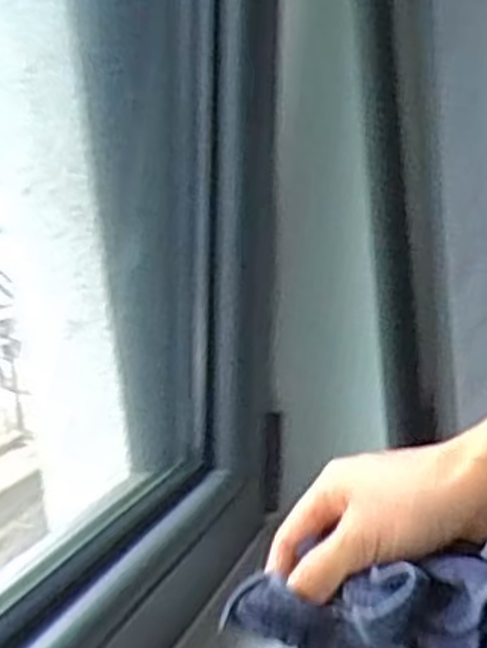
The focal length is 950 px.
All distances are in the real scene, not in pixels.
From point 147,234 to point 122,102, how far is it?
0.103 m

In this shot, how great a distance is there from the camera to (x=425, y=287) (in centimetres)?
92.8

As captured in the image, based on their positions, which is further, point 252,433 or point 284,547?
point 252,433

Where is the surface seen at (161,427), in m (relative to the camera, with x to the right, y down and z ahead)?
(-0.066, 0.084, 0.766)

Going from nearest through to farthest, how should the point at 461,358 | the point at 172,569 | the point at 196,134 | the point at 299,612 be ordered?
the point at 299,612 < the point at 172,569 < the point at 196,134 < the point at 461,358

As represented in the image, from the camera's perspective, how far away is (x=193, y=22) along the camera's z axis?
731 millimetres

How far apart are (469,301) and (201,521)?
12.59 inches

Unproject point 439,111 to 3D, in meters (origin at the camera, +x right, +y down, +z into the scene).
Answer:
(0.183, -0.197, 0.885)

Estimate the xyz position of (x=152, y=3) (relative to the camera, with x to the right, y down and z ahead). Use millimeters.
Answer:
(-66, -234, 718)

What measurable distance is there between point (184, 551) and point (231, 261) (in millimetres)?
255

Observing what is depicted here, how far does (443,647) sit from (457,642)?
11 millimetres

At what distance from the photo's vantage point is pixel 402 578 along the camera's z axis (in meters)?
0.415

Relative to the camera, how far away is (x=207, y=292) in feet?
2.626

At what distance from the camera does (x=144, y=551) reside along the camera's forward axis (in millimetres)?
653

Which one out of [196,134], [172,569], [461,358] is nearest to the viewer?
[172,569]

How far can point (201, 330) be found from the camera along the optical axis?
792mm

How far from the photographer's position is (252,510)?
77.5 cm

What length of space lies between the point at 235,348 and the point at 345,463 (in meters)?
0.347

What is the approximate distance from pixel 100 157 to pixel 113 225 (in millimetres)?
54

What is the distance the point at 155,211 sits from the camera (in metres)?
0.774

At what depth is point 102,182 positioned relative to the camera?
0.762m

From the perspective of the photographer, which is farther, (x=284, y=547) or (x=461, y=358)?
(x=461, y=358)

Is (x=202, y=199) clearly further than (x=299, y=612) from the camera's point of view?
Yes
